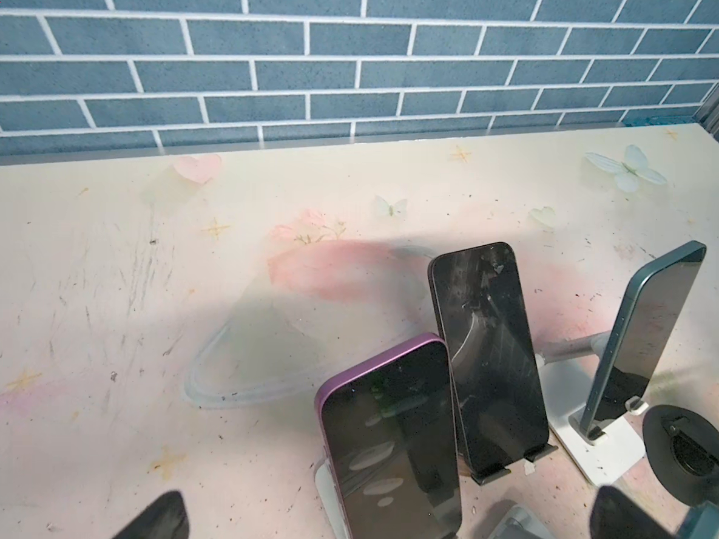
**Question:** Does moving the black phone near (x=475, y=288) a short way to the left in the image take it farther from the teal phone near (x=650, y=308)?
**Answer:** yes

**Question:** Where would you grab the teal phone near (x=650, y=308), its left or right side, to pull it in toward the middle of the image?
**Answer:** left

**Question:** If the gripper pulled the black phone near (x=475, y=288) sideways toward itself, which way would the black phone near (x=475, y=288) slide, left or right, from the camera's view?
**Answer:** left

